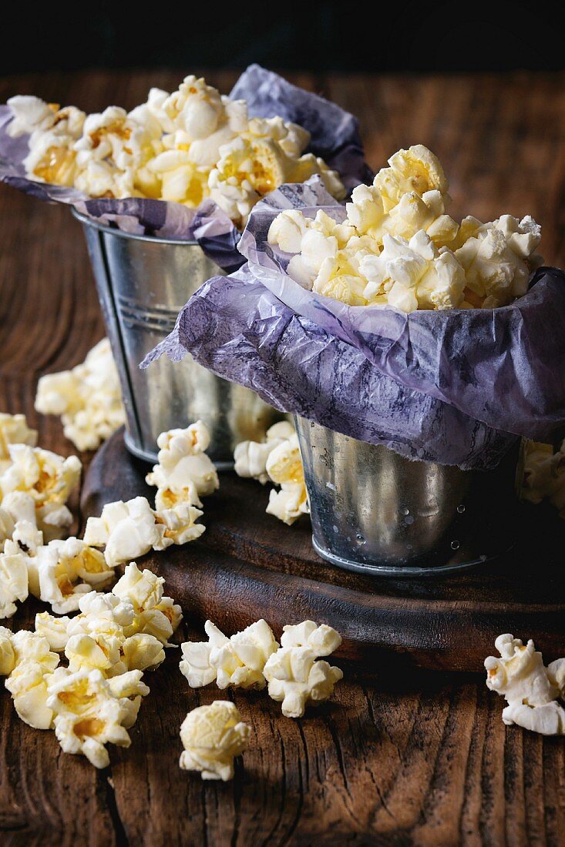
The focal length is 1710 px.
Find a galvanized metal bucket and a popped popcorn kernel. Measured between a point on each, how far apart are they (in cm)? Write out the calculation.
Galvanized metal bucket: pixel (144, 324), depth ~ 62.5 cm
Popped popcorn kernel: pixel (213, 739), depth ~ 49.1 cm
Difference in the image plane ~ 13.1 cm
Depth difference = 62.5 - 49.1 = 13.4 cm
Total distance = sqrt(difference in the image plane**2 + depth difference**2) = sqrt(13.1**2 + 13.4**2) = 18.7 cm
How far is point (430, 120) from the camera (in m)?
0.92
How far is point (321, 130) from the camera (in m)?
0.67
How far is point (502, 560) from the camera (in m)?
0.56
